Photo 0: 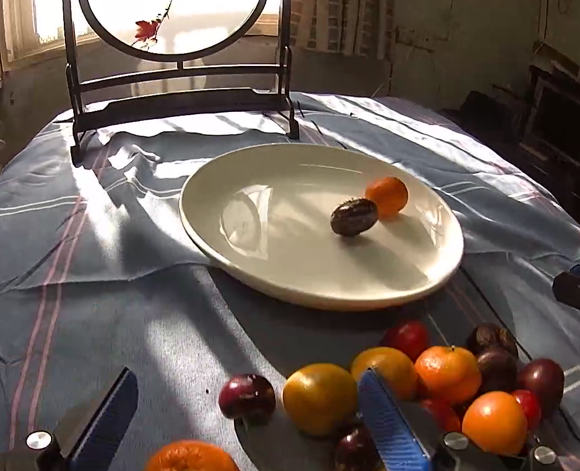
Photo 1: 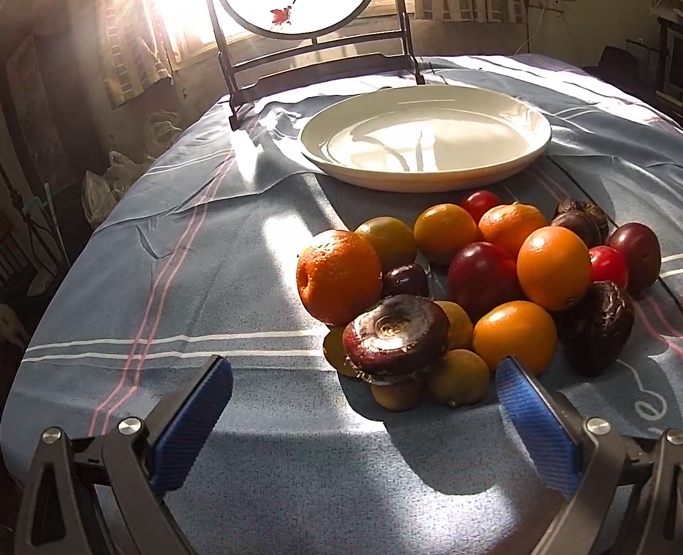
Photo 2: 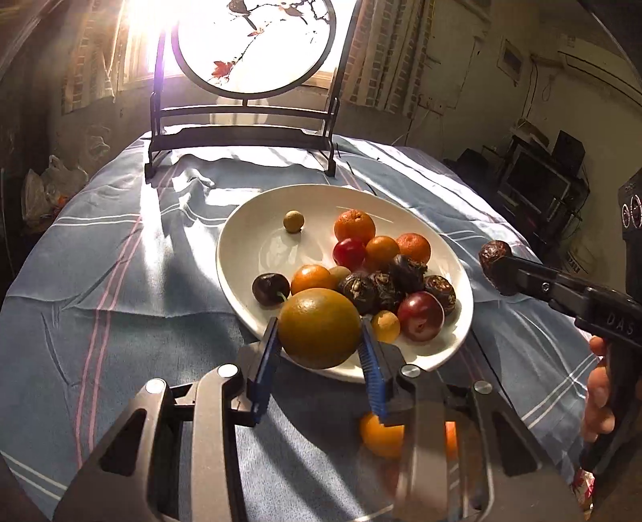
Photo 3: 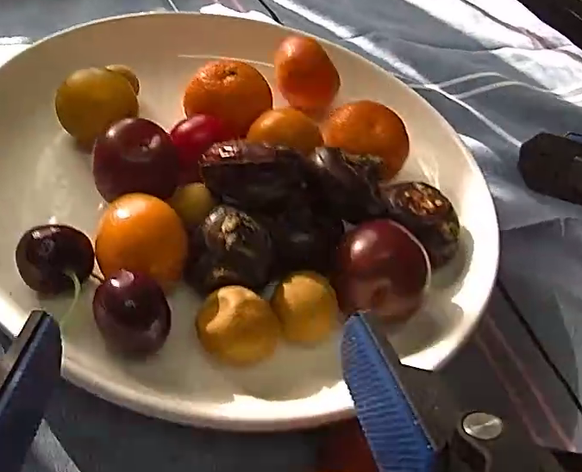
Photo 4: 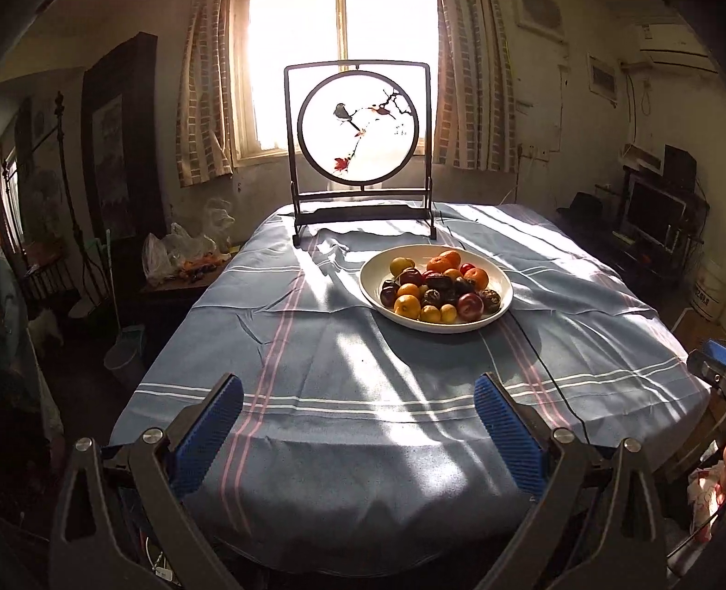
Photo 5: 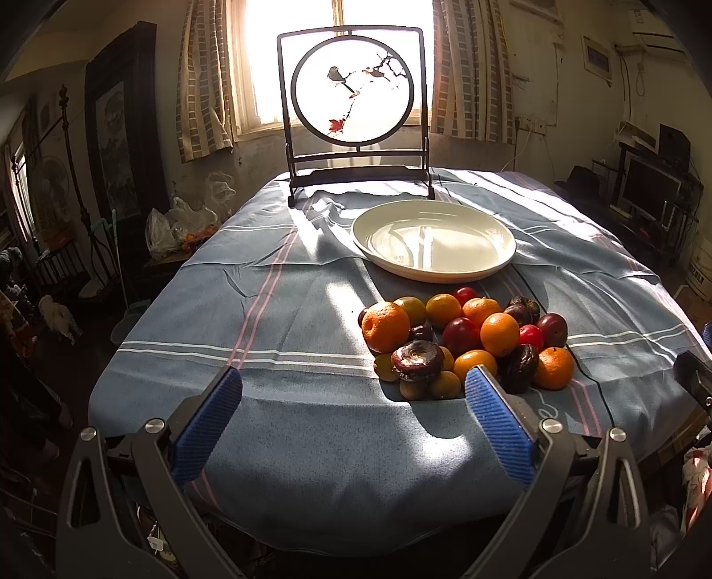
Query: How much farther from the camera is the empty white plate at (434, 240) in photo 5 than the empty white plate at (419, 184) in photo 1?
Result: 20.4 centimeters
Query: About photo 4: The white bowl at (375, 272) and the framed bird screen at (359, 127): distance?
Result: ~37.9 centimeters
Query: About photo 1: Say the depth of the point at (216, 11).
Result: ~40.8 centimeters
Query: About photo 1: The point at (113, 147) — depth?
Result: ~114.2 centimeters
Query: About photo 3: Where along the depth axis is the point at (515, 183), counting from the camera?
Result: ~32.5 centimeters
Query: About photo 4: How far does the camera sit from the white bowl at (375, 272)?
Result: ~49.9 centimeters
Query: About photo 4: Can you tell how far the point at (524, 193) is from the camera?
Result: ~129.7 centimeters
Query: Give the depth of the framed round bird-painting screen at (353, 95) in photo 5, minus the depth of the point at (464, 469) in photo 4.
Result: 33.3 centimeters
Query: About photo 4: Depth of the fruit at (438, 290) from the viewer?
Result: ~42.2 centimeters
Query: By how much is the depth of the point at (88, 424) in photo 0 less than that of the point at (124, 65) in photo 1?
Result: 73.8 centimeters
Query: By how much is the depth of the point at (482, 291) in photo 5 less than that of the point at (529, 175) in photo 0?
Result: 67.0 centimeters
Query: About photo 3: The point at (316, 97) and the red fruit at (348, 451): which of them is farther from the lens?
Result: the point at (316, 97)
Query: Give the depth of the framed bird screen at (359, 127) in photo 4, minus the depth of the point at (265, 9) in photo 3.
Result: 19.4 centimeters
